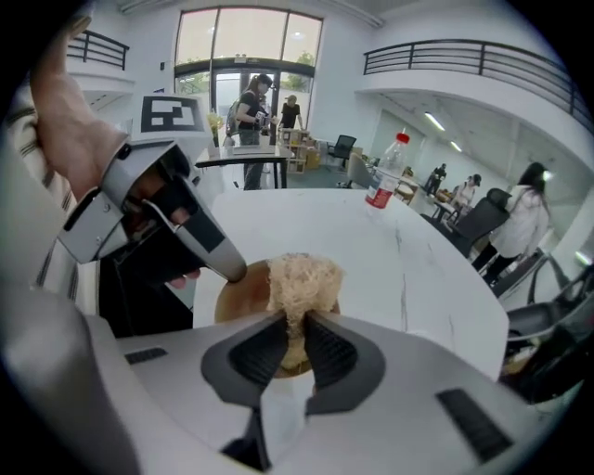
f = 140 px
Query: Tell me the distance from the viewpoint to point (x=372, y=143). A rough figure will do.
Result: 378 cm
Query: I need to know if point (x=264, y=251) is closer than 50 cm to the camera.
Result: Yes
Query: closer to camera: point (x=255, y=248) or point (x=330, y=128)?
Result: Point (x=255, y=248)
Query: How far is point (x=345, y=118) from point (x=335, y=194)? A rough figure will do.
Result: 437 cm
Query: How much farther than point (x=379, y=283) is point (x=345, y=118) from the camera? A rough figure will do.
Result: 287 cm
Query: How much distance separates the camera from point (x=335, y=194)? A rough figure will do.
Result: 45 cm
